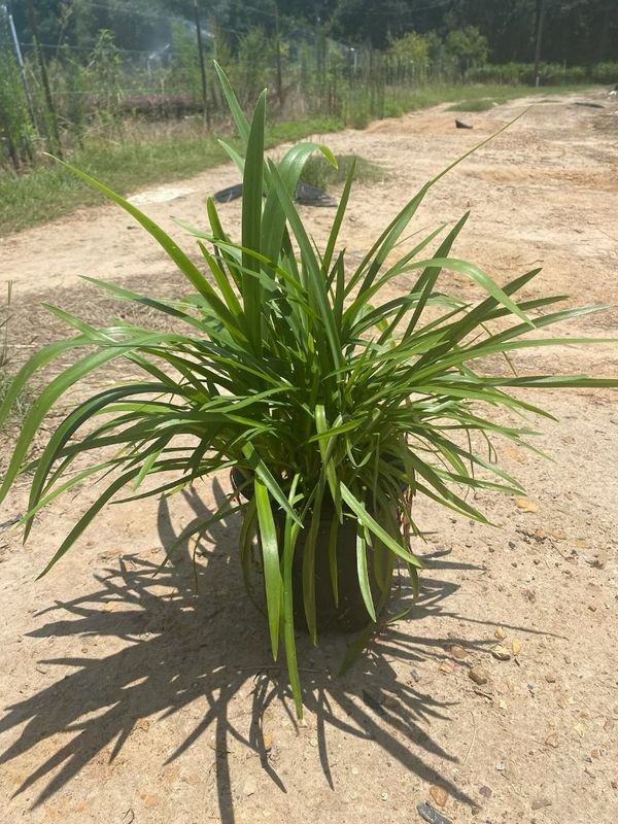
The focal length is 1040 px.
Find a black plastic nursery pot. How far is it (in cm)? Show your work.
Location: (347, 572)
Opposite edges: (236, 471), (366, 625)
Size in pixels = sqrt((366 - 236)**2 + (625 - 471)**2) = 202 px
Physical size ~ 33.0 cm
Depth = focal length * physical size / size in pixels = 1040 * 33.0 / 202 = 169.9 cm
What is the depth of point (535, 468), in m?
1.854
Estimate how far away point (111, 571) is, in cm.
176.3
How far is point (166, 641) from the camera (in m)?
1.716
